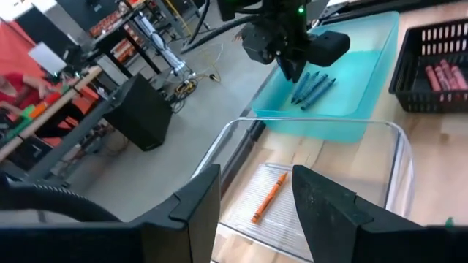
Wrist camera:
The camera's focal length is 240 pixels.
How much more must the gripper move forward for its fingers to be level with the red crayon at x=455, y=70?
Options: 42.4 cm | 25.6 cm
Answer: 25.6 cm
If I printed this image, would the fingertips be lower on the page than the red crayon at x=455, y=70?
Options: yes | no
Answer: yes
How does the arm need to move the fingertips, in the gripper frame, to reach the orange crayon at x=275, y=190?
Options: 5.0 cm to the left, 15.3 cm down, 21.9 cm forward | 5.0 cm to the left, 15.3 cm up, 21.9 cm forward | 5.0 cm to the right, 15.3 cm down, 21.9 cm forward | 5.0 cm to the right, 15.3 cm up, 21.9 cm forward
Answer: 5.0 cm to the right, 15.3 cm down, 21.9 cm forward
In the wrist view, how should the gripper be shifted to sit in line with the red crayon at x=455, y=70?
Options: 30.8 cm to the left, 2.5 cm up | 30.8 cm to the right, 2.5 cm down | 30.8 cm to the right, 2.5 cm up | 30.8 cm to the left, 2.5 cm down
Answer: 30.8 cm to the right, 2.5 cm up
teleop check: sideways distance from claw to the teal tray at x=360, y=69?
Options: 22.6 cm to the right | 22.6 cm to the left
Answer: 22.6 cm to the right
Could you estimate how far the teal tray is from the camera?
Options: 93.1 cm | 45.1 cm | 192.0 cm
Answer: 45.1 cm
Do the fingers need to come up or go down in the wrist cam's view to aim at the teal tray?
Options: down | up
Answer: up
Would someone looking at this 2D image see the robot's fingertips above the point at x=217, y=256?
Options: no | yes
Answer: yes
